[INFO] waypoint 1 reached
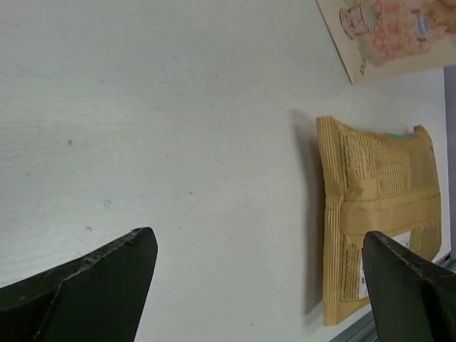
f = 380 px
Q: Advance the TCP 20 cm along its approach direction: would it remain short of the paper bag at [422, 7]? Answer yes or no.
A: yes
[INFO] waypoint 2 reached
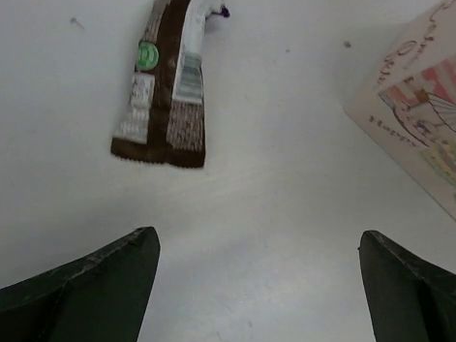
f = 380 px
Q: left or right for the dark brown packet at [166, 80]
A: left
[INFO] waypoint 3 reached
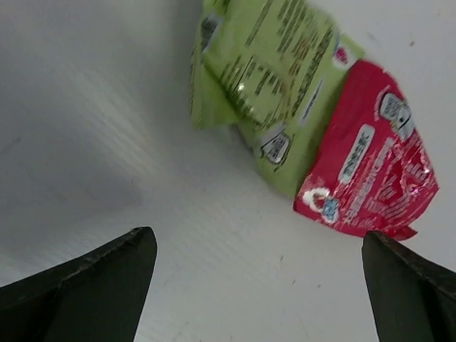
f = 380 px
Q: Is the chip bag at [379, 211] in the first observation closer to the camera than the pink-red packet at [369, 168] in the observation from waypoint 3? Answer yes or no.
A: no
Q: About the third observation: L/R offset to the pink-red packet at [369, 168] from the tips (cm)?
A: right by 5.6 cm
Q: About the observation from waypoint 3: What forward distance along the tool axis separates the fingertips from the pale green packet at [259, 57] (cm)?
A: 5.3 cm
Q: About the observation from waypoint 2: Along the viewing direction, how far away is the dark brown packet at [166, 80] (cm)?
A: 24.2 cm
